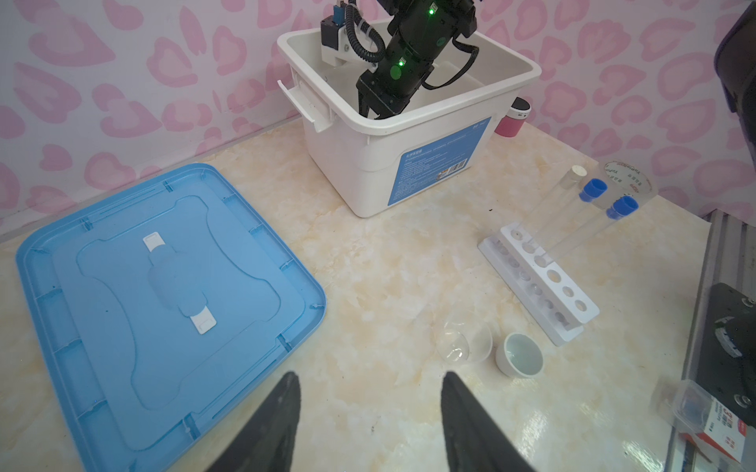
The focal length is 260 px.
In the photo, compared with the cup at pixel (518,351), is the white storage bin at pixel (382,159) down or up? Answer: up
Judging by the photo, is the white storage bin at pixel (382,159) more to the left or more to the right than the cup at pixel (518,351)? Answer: left
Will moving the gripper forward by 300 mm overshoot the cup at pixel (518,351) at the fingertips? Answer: yes
